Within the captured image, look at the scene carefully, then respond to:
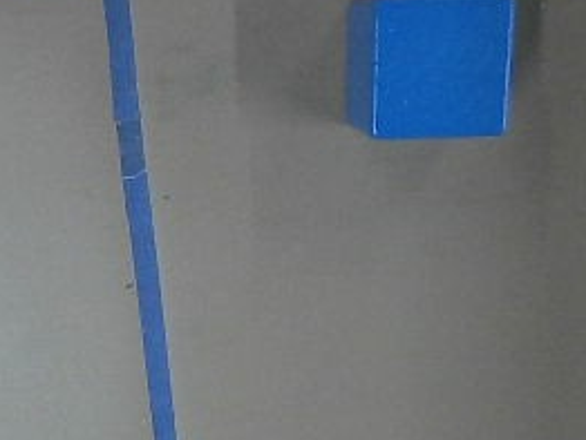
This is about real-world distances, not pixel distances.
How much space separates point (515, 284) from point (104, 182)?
0.594 feet

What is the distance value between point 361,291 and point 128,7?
15.3cm

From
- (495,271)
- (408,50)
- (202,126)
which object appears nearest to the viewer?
(408,50)

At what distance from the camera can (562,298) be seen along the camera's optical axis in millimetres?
463

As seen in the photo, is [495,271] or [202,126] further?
[495,271]

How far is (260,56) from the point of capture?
1.395 feet

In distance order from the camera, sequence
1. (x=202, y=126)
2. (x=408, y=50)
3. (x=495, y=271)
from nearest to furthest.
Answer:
1. (x=408, y=50)
2. (x=202, y=126)
3. (x=495, y=271)

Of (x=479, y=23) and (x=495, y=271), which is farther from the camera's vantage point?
(x=495, y=271)

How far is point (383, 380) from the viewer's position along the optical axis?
1.509 ft

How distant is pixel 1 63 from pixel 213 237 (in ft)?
0.37

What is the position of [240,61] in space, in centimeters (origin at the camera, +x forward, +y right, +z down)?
(42.4, -2.2, -6.3)

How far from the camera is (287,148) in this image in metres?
0.43

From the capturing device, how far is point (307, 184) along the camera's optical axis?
438 mm

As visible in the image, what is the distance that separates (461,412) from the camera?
1.535 ft

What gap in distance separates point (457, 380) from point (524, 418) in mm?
36

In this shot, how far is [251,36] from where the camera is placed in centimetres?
42.3

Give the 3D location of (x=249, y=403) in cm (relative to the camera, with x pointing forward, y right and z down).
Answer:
(45.4, -1.9, 8.1)

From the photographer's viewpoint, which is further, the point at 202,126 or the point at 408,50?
the point at 202,126

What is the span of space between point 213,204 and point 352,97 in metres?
0.07

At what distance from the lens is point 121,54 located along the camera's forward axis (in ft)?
1.37

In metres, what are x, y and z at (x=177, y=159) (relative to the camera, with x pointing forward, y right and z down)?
(0.429, -0.047, -0.025)

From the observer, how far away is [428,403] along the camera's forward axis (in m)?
0.47

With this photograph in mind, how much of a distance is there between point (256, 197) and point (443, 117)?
0.287ft
